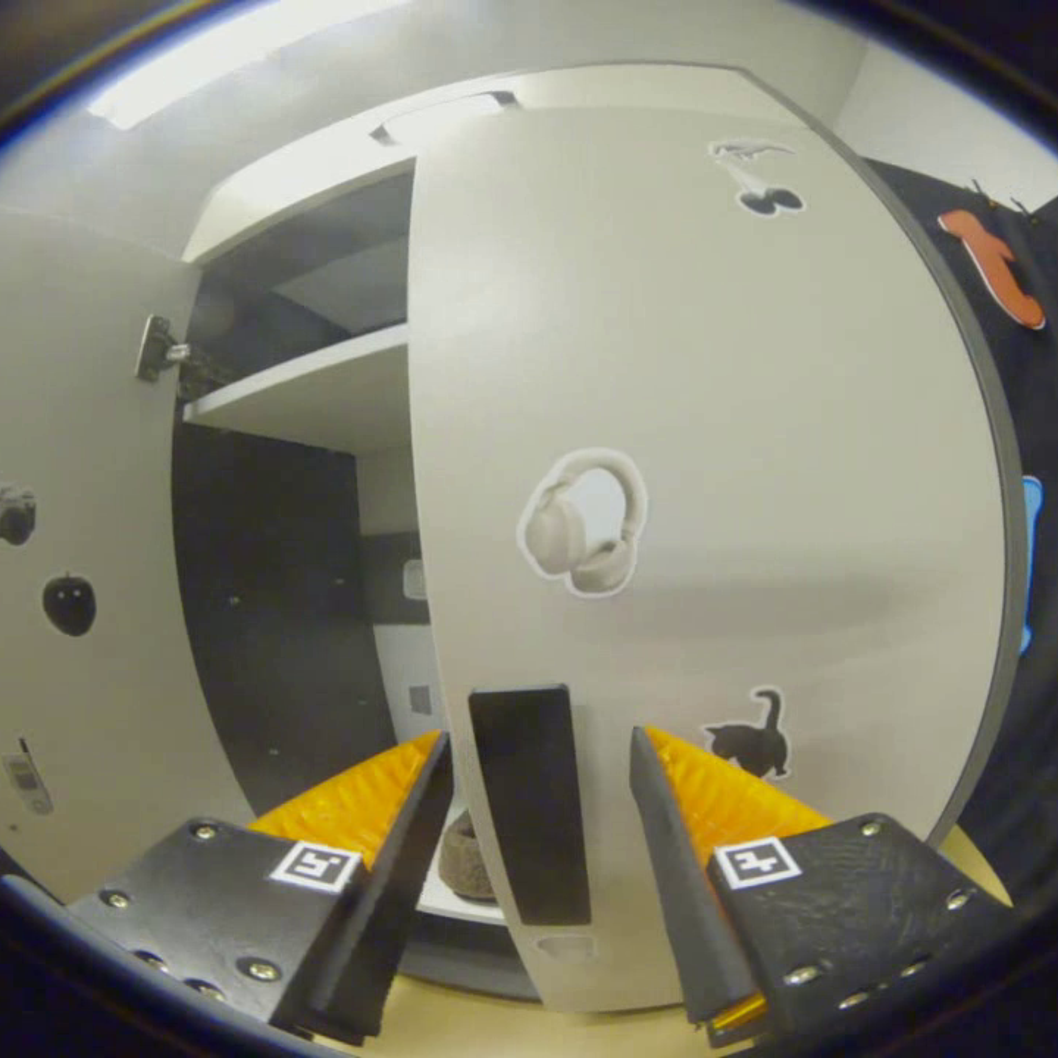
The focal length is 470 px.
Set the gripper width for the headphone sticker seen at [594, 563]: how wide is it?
4.5 cm.

